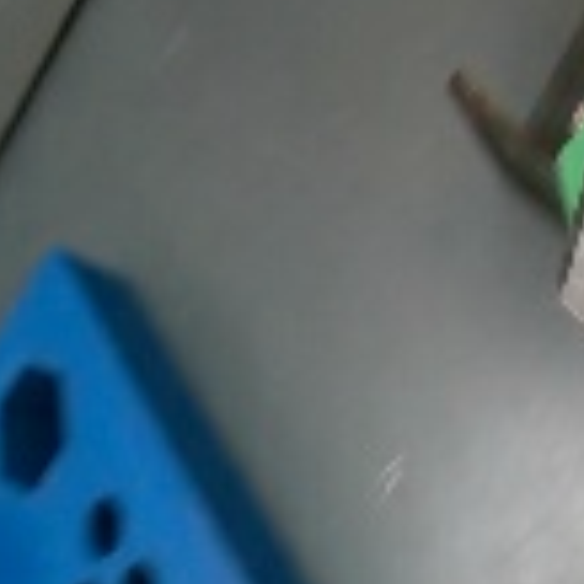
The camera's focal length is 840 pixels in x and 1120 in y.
Input: Which has more distance from the camera: point [265, 174] or point [56, 50]?
Output: Point [56, 50]
Input: How far from the camera would you say point [66, 93] is? No need to be exact.
Output: 47 centimeters
Input: Is point [125, 163] in excess of 89 centimeters from the lens? Yes or no?
Output: No
Input: What's the distance from my viewpoint to point [147, 506]? No need to be exact.
Output: 34 centimeters
Input: Find the distance between point [24, 136] and point [66, 93]. No need to be exact.
Output: 3 centimeters
